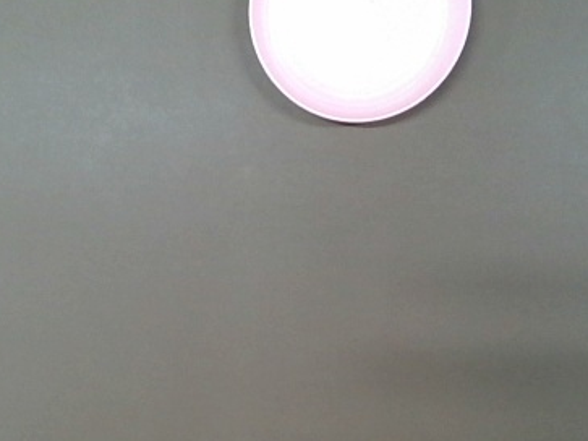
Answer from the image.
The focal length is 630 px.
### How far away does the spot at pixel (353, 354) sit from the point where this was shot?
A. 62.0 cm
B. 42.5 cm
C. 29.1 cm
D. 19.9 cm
A.

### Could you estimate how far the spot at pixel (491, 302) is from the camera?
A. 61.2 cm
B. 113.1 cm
A.

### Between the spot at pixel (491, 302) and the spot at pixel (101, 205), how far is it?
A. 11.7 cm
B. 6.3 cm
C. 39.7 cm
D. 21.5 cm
C.

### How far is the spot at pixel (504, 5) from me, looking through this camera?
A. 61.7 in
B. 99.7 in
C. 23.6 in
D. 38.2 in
C.

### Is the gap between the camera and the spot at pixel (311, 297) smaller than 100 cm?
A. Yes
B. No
A.

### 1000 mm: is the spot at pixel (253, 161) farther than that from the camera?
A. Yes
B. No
B.

